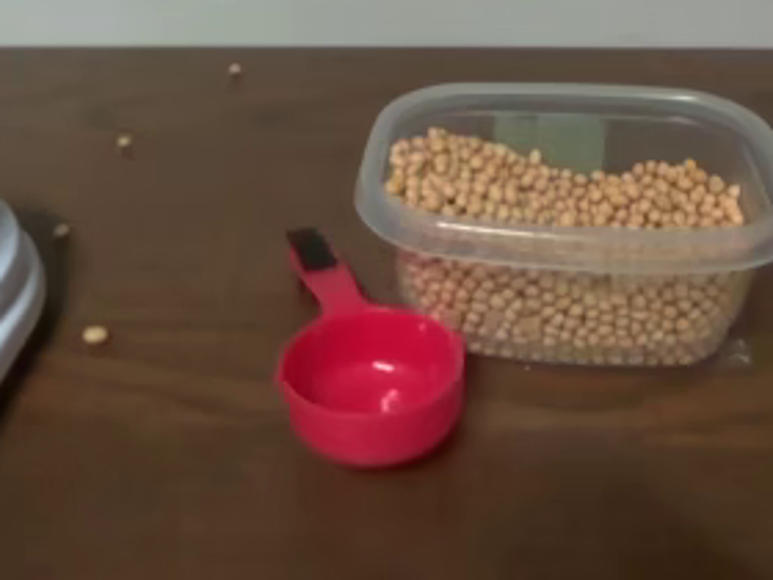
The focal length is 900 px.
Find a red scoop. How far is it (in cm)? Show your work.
Position in the image: (368, 377)
Edges: (288, 344), (461, 358)
Size in the image = √((461 - 288)² + (358 - 344)²) = 174 px
Actual size ≈ 6.2 cm
Distance = focal length · actual size / size in the image = 900 · 6.2 / 174 = 32.1 cm
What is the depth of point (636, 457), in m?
0.307
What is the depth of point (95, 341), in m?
0.370
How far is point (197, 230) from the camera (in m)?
0.437
